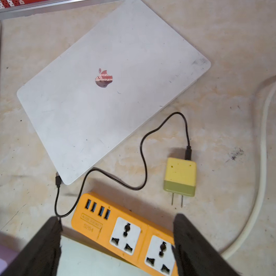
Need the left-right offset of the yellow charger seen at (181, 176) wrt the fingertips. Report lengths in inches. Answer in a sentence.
The side-to-side move that centers the gripper on the yellow charger seen at (181, 176) is 3.6 inches to the right.
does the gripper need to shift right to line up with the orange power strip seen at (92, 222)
no
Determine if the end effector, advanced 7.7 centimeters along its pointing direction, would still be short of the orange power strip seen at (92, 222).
yes
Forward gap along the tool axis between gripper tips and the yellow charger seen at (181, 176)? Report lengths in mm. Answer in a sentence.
Along where the gripper points, the separation between its tips and the yellow charger seen at (181, 176) is 131 millimeters.
